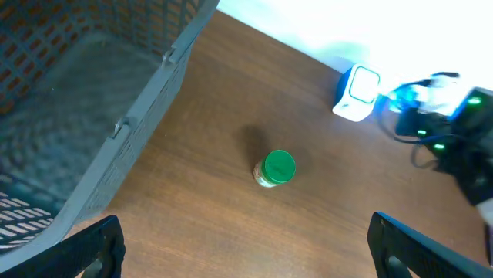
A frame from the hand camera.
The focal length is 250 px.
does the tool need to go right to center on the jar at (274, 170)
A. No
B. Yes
B

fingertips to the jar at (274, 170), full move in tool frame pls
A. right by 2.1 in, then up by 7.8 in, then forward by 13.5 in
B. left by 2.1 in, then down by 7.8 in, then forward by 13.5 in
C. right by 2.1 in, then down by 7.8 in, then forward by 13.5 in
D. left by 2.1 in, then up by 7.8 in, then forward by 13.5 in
C

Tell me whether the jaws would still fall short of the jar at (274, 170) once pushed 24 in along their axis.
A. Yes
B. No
B

